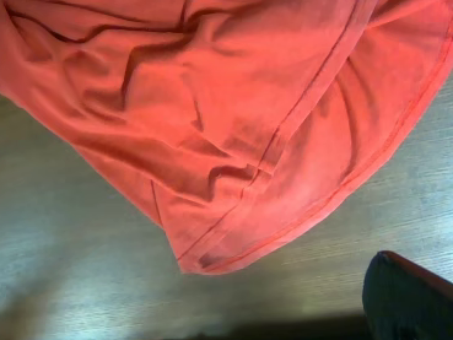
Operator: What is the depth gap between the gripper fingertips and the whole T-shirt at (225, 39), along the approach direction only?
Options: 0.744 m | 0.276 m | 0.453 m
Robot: 0.276 m
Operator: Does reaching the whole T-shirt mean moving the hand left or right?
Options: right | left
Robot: right
